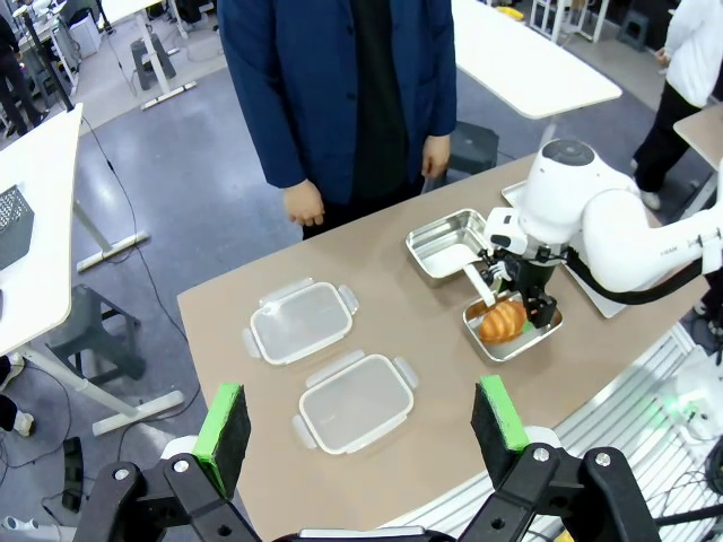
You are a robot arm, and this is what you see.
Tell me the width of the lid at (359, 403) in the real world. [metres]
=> 0.194m
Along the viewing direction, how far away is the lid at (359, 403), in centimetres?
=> 71.1cm
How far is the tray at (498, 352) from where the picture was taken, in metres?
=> 0.749m
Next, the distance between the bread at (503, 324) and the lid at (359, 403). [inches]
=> 11.4in
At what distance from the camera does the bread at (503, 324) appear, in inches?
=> 26.9in
